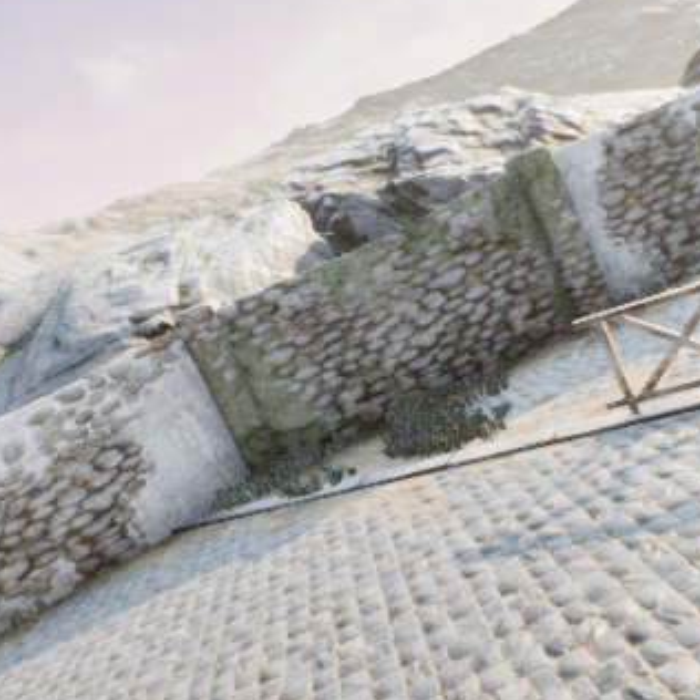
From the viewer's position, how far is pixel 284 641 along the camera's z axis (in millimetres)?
6809

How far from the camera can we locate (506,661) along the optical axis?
198 inches

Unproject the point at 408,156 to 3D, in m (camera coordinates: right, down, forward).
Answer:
(1.72, -5.61, 20.17)

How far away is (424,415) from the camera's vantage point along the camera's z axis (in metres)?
10.9

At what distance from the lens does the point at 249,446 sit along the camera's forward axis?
40.1 feet

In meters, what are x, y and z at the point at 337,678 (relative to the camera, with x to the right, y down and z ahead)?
(-0.09, 2.63, 5.81)

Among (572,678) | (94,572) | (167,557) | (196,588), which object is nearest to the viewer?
(572,678)

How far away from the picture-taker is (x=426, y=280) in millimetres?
12137

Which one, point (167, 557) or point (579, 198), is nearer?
point (167, 557)

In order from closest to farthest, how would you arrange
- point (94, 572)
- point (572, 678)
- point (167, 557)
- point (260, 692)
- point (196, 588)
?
1. point (572, 678)
2. point (260, 692)
3. point (196, 588)
4. point (167, 557)
5. point (94, 572)

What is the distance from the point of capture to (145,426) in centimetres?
1189

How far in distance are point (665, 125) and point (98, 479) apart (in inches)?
446

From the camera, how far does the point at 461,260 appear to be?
12.1 metres

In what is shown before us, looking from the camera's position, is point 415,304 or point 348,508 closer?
point 348,508

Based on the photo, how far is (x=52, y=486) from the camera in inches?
452

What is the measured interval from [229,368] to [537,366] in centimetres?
510

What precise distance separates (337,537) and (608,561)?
3760 millimetres

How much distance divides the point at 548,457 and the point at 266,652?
11.8 ft

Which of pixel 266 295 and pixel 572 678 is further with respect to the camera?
pixel 266 295

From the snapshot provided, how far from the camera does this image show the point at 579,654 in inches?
187

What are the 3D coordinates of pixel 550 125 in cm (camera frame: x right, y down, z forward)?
(570, -638, 1960)

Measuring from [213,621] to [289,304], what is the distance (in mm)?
5542

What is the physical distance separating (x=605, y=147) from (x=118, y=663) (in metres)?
10.7
